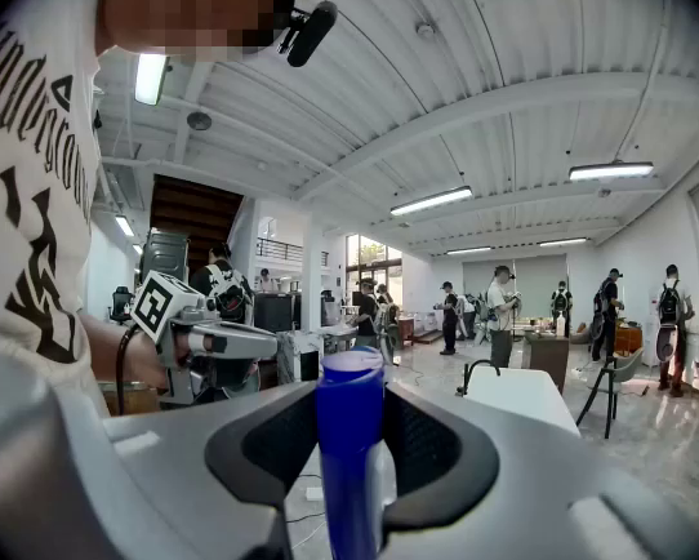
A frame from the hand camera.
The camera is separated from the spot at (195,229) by 9 feet.
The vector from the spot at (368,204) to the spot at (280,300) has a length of 7 feet.
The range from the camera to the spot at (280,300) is 10 feet.
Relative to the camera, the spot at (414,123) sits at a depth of 5 feet.
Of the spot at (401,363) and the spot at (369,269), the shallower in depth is the spot at (401,363).
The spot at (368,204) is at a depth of 11 feet.
